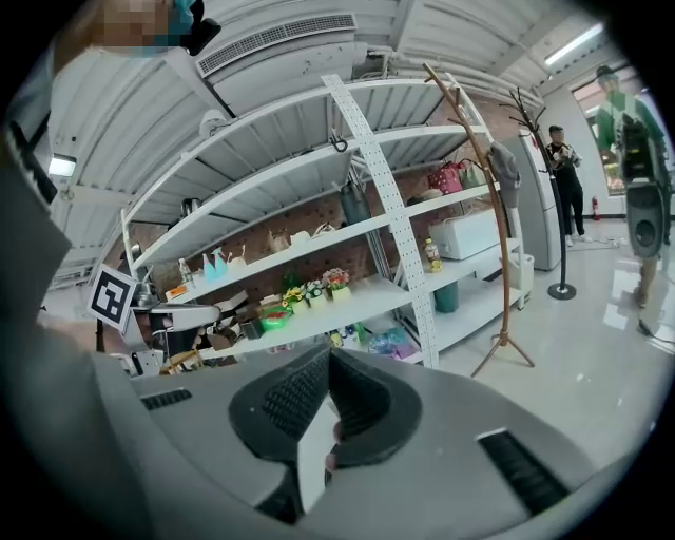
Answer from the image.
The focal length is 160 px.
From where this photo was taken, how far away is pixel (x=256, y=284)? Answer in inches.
about 57.7 inches
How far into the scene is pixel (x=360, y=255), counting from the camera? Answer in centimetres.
about 143.1 centimetres
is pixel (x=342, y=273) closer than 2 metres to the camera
yes
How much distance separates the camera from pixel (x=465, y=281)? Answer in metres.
about 1.398 metres
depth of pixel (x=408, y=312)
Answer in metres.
about 1.373 metres
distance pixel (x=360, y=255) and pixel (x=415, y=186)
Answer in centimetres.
about 86.0 centimetres
